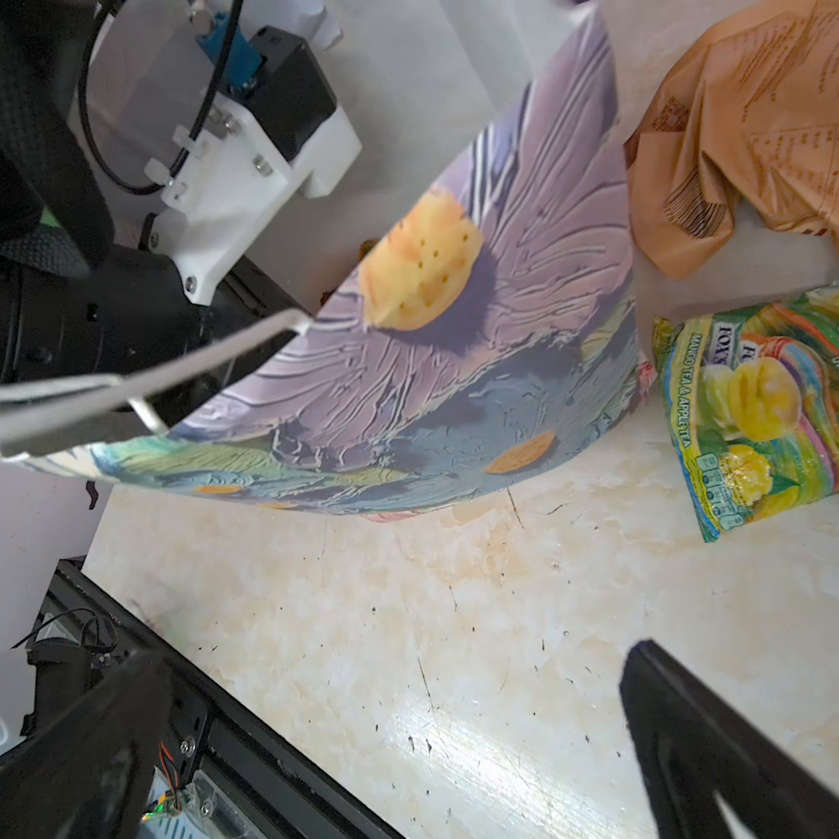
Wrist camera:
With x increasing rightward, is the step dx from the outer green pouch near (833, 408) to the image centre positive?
no

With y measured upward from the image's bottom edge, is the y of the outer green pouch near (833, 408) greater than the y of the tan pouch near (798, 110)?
no

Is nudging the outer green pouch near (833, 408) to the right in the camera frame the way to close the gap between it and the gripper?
no

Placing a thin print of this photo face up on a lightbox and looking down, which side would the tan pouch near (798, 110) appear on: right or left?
right

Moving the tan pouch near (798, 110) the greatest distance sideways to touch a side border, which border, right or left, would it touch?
left

